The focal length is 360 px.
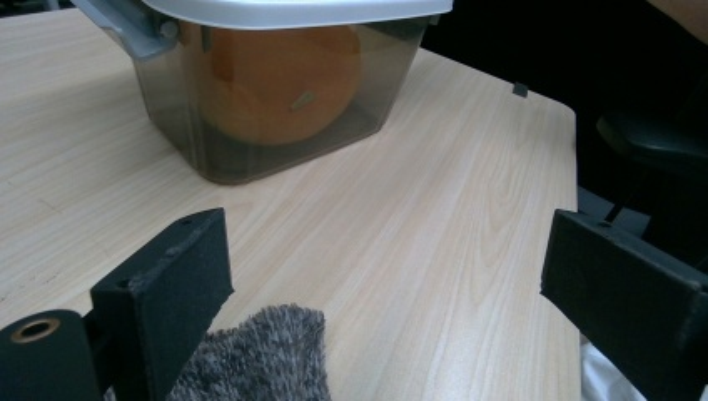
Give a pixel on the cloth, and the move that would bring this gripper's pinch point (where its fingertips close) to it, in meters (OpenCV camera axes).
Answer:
[249,360], offset (-0.055, 0.063, 0.045)

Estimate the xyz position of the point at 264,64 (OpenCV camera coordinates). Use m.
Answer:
(-0.051, -0.079, 0.209)

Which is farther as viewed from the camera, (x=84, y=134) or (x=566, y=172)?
(x=566, y=172)

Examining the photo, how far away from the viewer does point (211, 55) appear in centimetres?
18.8

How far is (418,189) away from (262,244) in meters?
0.14

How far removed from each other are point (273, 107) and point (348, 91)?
6.9 cm

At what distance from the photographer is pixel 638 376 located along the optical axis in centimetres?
7.0

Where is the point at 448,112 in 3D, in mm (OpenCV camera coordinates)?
(112, -105, 431)

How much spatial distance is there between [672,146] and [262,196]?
0.40m

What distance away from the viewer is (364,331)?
20.5 centimetres

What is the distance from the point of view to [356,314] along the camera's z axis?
21.2 cm

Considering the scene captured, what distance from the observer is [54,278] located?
0.623 ft

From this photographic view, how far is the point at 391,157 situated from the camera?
1.107ft

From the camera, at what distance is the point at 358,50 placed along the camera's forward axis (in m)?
0.26

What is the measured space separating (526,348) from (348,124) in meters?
0.21

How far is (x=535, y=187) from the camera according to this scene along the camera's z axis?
35.2 cm

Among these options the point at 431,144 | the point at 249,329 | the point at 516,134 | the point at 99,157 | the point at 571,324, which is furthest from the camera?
the point at 516,134

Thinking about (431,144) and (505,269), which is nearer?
(505,269)
